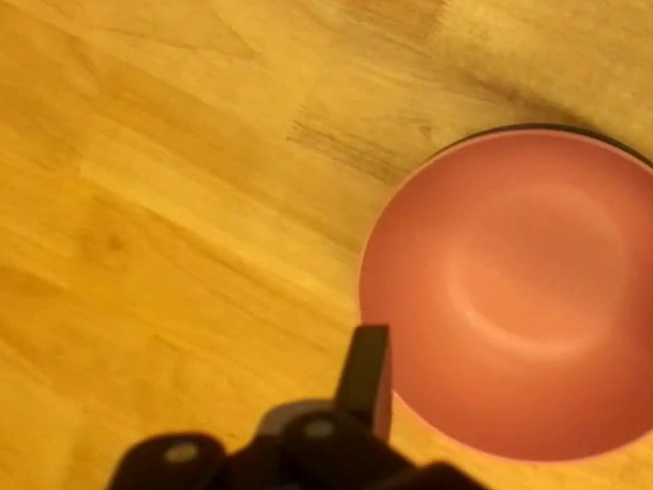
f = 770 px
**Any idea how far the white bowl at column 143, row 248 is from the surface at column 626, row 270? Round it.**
no white bowl in this image

